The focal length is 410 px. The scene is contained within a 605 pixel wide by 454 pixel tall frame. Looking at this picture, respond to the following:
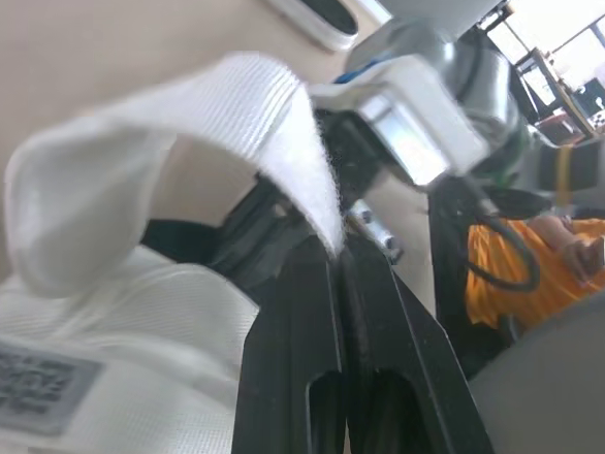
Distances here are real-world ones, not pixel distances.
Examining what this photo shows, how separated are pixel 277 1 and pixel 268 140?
394 mm

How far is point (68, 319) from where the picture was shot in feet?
0.412

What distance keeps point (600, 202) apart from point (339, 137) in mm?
258

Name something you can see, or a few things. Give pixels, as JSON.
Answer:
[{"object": "white strap", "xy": [167, 139]}]

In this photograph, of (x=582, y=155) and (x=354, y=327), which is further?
(x=582, y=155)

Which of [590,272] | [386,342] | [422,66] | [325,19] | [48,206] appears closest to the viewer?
[386,342]

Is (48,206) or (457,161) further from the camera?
(457,161)

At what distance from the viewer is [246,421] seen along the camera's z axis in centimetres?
5.4

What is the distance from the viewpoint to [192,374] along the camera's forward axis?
126 mm

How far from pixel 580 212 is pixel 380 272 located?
34.6cm

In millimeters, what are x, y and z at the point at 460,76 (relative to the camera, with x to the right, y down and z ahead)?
(99, -94, 256)

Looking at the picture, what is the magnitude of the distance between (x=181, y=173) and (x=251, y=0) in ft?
0.848

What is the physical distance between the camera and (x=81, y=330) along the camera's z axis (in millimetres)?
124

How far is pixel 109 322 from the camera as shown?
131mm

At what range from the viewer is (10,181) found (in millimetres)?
89

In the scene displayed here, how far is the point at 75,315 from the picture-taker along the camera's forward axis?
12.8 centimetres

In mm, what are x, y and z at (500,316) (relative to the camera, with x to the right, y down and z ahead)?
(446, 201, 920)

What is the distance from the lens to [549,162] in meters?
0.339
